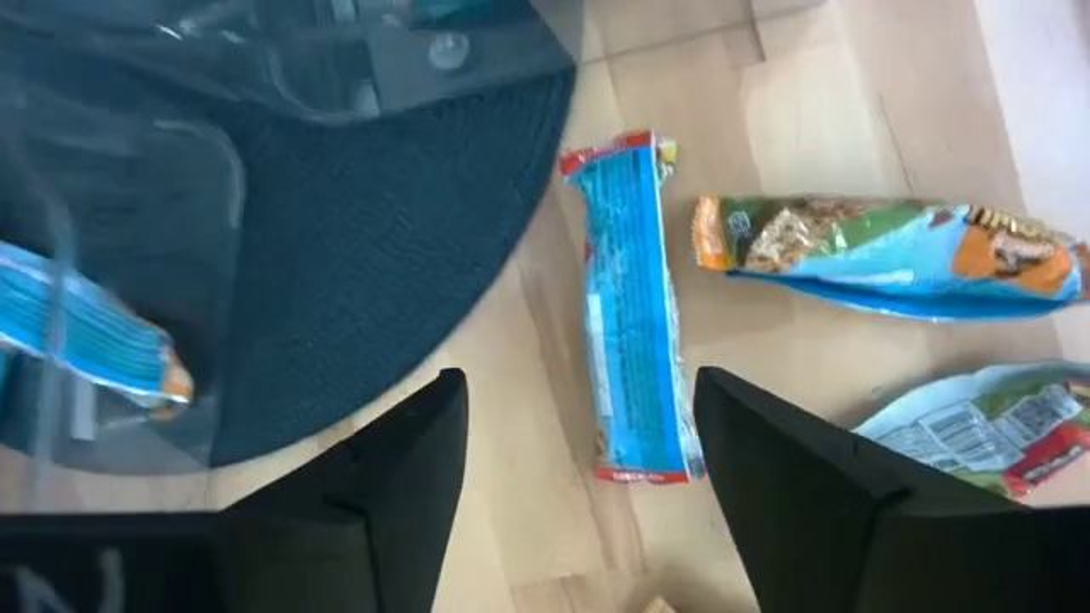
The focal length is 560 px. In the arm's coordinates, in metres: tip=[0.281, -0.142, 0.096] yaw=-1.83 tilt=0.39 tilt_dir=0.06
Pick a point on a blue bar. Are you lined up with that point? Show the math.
Blue bar: at (634, 332)
Going straight down, the gripper lands at: (602, 358)
Offset right in the image ≈ 0.011 m
Offset up in the image ≈ 0.009 m
Image right, in the arm's axes = (cos(yaw), sin(yaw)) = (cos(-1.83), sin(-1.83)) = (-0.256, -0.967)
Image up, in the arm's axes = (-sin(yaw), cos(yaw)) = (0.967, -0.256)
Move = offset right * image right + offset up * image up = 0.011 * (-0.256, -0.967) + 0.009 * (0.967, -0.256) = (0.006, -0.013) m
Goal = tip + move = (0.281, -0.142) + (0.006, -0.013) = (0.287, -0.155) m
Distance to move = sqrt(0.006^2 + (-0.013)^2) = 0.014 m
Lined up (within 0.02 m)? 0.014 < 0.02, so yes
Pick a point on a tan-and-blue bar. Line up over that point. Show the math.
Tan-and-blue bar: at (886, 256)
Going straight down, the gripper lands at: (602, 358)
Offset right in the image ≈ 0.093 m
Offset up in the image ≈ 0.034 m
Image right, in the arm's axes = (cos(yaw), sin(yaw)) = (cos(-1.83), sin(-1.83)) = (-0.256, -0.967)
Image up, in the arm's axes = (-sin(yaw), cos(yaw)) = (0.967, -0.256)
Move = offset right * image right + offset up * image up = 0.093 * (-0.256, -0.967) + 0.034 * (0.967, -0.256) = (0.009, -0.099) m
Goal = tip + move = (0.281, -0.142) + (0.009, -0.099) = (0.290, -0.241) m
Distance to move = sqrt(0.009^2 + (-0.099)^2) = 0.099 m
Already lined up (within 0.02 m)? 0.099 >= 0.02, so no
